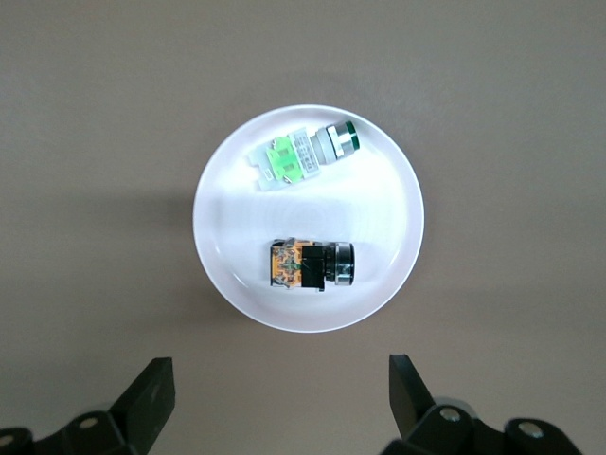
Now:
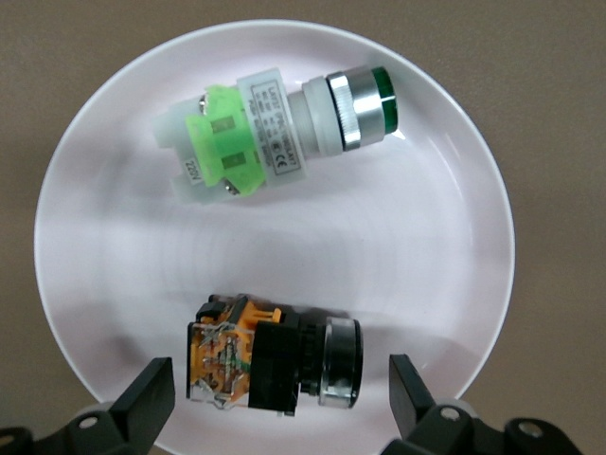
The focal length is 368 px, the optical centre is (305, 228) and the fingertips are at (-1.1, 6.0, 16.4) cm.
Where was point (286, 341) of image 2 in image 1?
[317, 253]
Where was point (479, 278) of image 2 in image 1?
[409, 219]
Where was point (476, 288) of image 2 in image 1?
[408, 224]
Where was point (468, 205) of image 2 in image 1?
[400, 182]
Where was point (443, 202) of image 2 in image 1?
[388, 182]
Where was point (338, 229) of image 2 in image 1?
[338, 199]
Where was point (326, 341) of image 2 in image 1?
[336, 252]
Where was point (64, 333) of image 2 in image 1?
[206, 261]
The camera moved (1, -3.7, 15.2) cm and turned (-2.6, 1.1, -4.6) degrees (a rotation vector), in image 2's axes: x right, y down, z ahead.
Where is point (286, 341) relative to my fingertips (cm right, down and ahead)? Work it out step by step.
In image 1: (317, 253)
Lens distortion: small
With the camera's turn undone = (317, 253) rotated by (2.6, -1.1, 4.6) degrees = (309, 237)
Shift in y = 237 − 341 = -104 px
Pixels from centre = 237 − 228 = 9 px
Depth = (focal length × move down − pixels from centre × move ahead) ÷ shift = (368 × (-3.7) − 9 × 15.2) ÷ (-104) = (-1361.6 − 136.8) ÷ (-104) = -1498.4 ÷ (-104) = 14.4 cm
Right of the camera = (x − centre x) × depth ÷ focal length = (286 − 305) × 14.4 ÷ 368 = -0.7 cm
Down from the camera = (y − centre y) × depth ÷ focal length = (341 − 228) × 14.4 ÷ 368 = 4.4 cm
Offset = (right, down, depth) − fingertips = (-0.7, 4.4, 14.4) − (-1.1, 6.0, 16.4) = (0.4, -1.6, -2.0) cm
Would closing now pinch that exact spot? maybe
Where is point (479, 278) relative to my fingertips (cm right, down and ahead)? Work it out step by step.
In image 1: (409, 219)
Lens distortion: small
With the camera's turn undone = (409, 219) rotated by (2.6, -1.1, 4.6) degrees = (403, 210)
Shift in x = 403 − 479 = -76 px
Pixels from centre = 403 − 305 = 98 px
Depth = (focal length × move right − pixels from centre × move ahead) ÷ shift = (368 × 1 − 98 × 15.2) ÷ (-76) = (368 − 1489.6) ÷ (-76) = -1121.6 ÷ (-76) = 14.8 cm
Right of the camera = (x − centre x) × depth ÷ focal length = (479 − 305) × 14.8 ÷ 368 = 7.0 cm
Down from the camera = (y − centre y) × depth ÷ focal length = (278 − 228) × 14.8 ÷ 368 = 2.0 cm
Offset = (right, down, depth) − fingertips = (7.0, 2.0, 14.8) − (-1.1, 6.0, 16.4) = (8.1, -4.0, -1.6) cm
Would closing now pinch that exact spot? no
